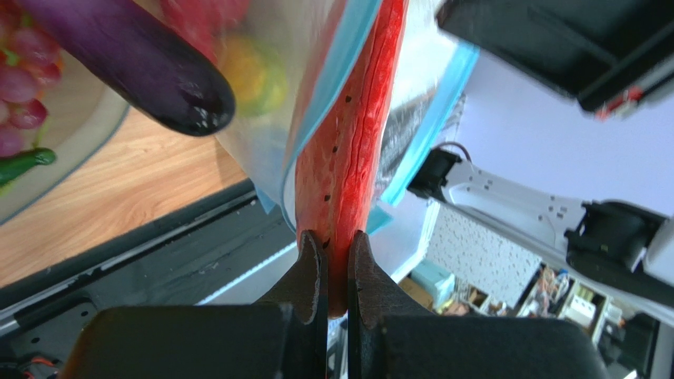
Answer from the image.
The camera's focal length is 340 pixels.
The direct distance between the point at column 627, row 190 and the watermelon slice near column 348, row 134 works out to 82.4 cm.
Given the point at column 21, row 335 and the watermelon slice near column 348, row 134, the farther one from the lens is the point at column 21, row 335.
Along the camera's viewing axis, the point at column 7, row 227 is 27.2 cm out.
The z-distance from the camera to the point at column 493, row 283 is 105.5 cm.
